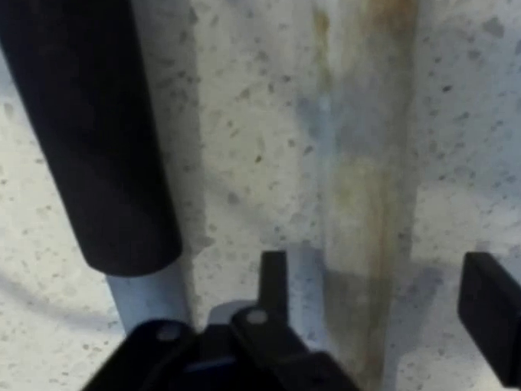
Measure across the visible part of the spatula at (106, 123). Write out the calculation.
True size ≈ 2.6 cm
Opposite edges: (40, 146), (150, 109)
Apparent size = sqrt((150 - 40)^2 + (146 - 109)^2) = 116 px
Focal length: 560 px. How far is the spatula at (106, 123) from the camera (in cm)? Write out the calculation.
Depth = focal length * true size / apparent size = 560 * 2.6 / 116 = 12.6 cm
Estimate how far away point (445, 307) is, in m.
0.194
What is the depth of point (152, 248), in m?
0.148
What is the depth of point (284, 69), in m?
0.139
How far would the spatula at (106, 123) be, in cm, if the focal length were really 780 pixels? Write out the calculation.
Depth = focal length * true size / apparent size = 780 * 2.6 / 116 = 17.5 cm
